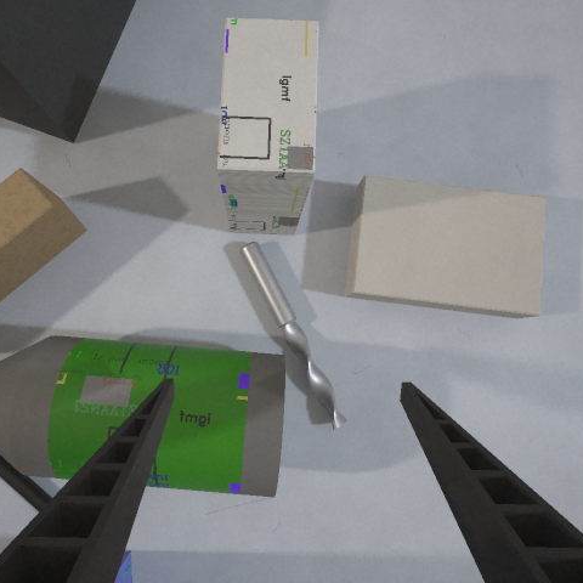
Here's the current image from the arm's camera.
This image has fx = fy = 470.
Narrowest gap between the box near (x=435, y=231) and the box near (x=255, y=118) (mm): 31 millimeters
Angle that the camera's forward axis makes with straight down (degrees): 8 deg
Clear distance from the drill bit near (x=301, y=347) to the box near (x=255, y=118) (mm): 6 millimeters
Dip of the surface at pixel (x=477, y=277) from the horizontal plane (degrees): 0 deg
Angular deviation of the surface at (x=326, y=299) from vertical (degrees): 90 deg
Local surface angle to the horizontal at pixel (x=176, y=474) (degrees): 40 deg
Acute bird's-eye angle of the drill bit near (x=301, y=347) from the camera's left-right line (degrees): 63 deg
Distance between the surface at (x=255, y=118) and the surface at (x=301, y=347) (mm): 120 millimeters
